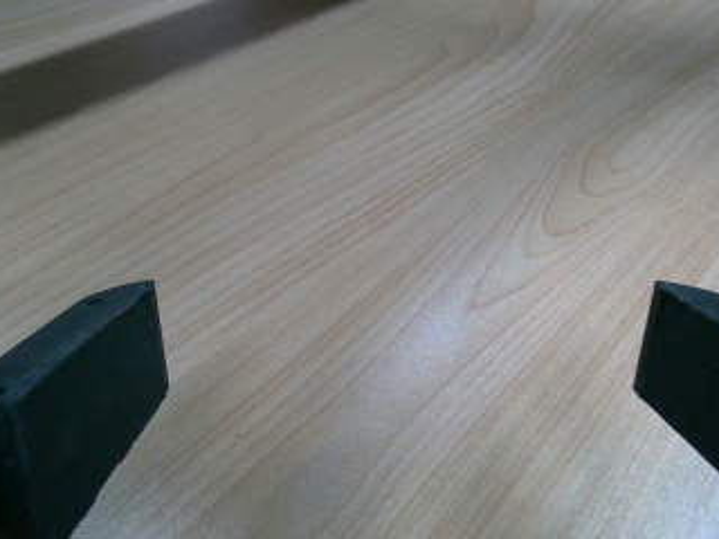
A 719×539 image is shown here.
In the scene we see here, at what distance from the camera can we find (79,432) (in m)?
0.069

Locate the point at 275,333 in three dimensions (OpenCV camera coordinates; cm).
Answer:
(-2.8, 2.1, 16.0)

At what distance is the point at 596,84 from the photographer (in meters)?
0.275

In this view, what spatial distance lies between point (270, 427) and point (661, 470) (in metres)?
0.105

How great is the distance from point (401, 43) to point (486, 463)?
271 mm

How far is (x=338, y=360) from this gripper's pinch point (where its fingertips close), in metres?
0.046

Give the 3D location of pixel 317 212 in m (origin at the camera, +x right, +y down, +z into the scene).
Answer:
(-0.017, -0.024, 0.201)

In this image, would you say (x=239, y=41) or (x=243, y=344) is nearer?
(x=243, y=344)

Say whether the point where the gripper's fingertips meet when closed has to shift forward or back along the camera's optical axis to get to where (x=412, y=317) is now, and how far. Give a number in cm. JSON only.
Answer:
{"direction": "forward", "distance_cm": 5.0}

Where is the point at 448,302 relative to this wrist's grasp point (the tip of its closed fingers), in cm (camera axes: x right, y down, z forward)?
(2.3, 0.4, 5.5)

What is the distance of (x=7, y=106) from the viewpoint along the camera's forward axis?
0.265 metres

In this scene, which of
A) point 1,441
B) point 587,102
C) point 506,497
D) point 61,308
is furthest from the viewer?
point 587,102

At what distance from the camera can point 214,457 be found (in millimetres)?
132

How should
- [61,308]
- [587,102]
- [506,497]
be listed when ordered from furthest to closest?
1. [587,102]
2. [61,308]
3. [506,497]

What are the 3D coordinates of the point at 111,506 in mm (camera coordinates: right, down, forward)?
(-63, 61, 122)

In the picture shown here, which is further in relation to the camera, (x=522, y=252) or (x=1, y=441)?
(x=522, y=252)

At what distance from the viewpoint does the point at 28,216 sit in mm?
200

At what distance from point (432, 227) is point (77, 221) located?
14.5 centimetres

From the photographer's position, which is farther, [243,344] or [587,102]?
[587,102]

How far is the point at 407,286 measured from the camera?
0.173 meters

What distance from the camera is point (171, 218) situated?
19.9 centimetres

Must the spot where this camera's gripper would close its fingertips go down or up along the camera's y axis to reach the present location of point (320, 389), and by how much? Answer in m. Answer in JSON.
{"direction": "down", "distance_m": 0.028}

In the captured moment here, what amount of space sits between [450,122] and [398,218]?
8.0 centimetres

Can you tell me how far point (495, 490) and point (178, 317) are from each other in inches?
4.38

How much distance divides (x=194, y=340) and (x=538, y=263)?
124mm

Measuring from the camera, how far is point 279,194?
20.9cm

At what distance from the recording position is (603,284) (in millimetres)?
173
